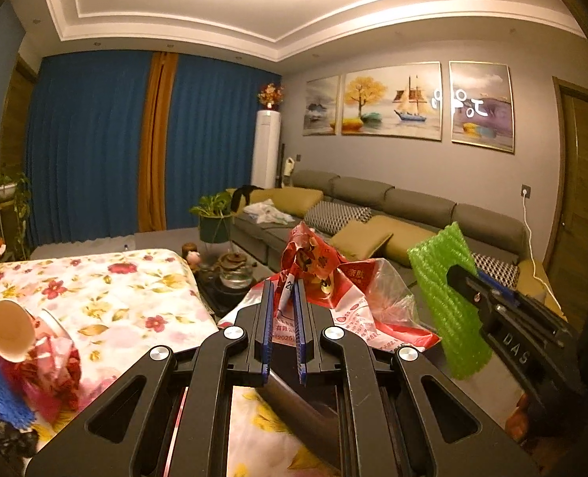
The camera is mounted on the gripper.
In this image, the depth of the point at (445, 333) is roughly 0.15 metres.
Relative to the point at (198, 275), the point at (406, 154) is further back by 0.91 metres.
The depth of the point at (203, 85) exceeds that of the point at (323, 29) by 0.63 metres.
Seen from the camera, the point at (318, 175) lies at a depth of 2.73 metres.
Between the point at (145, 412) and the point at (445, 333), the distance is 0.19 metres.
